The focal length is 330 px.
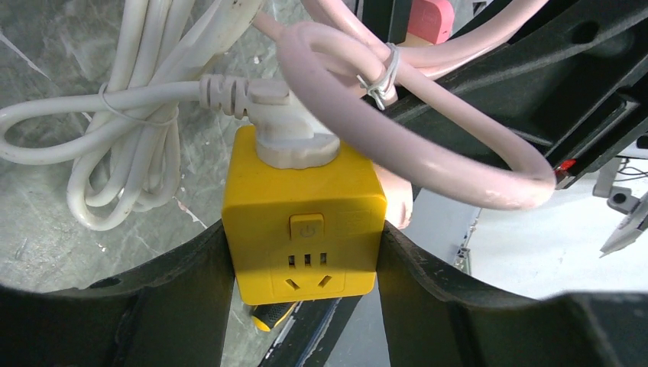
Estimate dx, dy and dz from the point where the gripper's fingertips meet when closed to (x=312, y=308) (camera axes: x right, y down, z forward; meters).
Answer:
(-0.006, 0.124, 0.230)

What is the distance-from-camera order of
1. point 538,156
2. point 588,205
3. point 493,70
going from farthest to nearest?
point 588,205 > point 493,70 > point 538,156

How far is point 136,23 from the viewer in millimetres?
126

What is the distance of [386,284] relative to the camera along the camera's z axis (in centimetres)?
12.5

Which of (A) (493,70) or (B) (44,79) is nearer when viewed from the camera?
(A) (493,70)

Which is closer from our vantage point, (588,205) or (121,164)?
(121,164)

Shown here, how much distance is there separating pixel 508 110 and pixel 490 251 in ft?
6.21

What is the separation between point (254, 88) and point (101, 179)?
0.421 ft

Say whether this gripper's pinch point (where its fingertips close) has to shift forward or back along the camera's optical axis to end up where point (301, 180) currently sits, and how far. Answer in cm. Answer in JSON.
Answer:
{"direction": "back", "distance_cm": 3.3}

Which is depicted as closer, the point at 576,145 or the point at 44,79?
the point at 576,145

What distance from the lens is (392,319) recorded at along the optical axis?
0.11 m

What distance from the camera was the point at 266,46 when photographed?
0.26 m

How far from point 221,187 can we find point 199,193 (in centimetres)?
1.9

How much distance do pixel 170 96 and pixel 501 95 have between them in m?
0.12

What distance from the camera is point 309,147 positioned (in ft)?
0.37

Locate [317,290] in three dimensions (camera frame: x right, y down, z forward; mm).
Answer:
(-2, 44, 138)

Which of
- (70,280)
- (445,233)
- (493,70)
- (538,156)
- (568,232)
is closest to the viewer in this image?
(538,156)

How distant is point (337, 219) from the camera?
115 millimetres

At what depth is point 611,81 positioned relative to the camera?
4.54 inches

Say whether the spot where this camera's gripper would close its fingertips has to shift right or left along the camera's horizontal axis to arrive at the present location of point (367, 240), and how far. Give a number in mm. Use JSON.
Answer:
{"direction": "right", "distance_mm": 22}

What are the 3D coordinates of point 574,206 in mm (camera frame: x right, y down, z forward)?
(937, 76, 1217)

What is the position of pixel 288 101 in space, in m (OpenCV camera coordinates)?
(-0.011, -0.027, 0.106)

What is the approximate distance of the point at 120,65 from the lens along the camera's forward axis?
0.13m

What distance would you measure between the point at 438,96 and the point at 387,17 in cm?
19.0

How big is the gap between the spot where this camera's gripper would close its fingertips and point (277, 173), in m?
0.04

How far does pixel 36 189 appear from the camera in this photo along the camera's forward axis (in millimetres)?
165

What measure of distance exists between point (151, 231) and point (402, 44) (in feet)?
0.81
